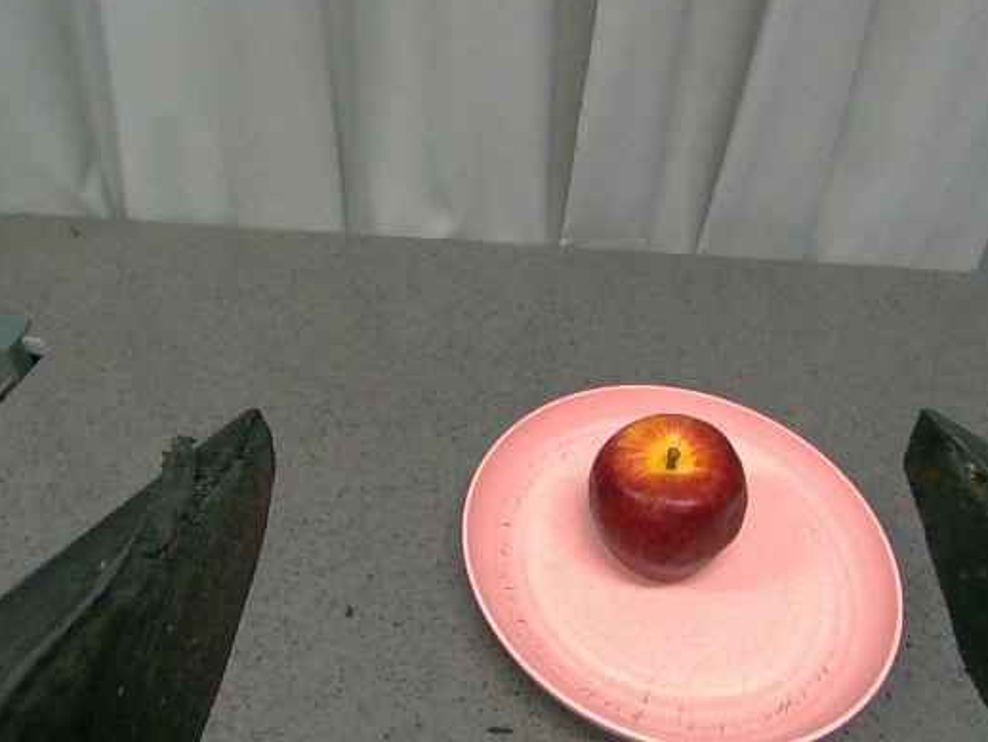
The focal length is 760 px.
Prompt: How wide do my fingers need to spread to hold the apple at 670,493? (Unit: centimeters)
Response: It measures about 7.9 cm.

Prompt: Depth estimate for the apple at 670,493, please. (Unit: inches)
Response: The apple at 670,493 sits about 14.4 in away.

